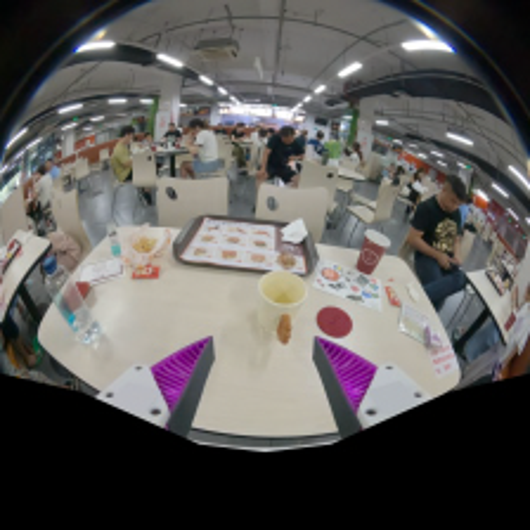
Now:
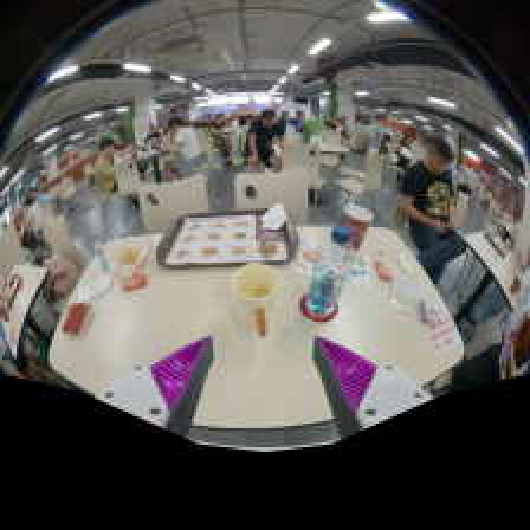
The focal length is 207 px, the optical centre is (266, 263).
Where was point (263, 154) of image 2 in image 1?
[278, 170]
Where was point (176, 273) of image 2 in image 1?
[191, 270]
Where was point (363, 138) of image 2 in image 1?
[377, 167]
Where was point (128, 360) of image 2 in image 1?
[131, 352]
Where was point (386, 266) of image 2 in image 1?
[396, 292]
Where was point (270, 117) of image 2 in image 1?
[289, 134]
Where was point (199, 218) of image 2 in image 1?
[219, 220]
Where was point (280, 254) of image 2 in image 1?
[299, 267]
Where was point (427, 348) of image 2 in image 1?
[428, 371]
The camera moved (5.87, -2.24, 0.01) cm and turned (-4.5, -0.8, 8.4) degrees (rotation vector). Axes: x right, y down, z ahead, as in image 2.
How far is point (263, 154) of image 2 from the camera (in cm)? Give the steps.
Same point in image 1: (278, 170)
Lens distortion: too large to triangulate
Depth by eye ≈ 248.2 cm
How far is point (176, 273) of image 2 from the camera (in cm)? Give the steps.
Same point in image 1: (191, 270)
Lens distortion: too large to triangulate
Depth by eye ≈ 53.5 cm
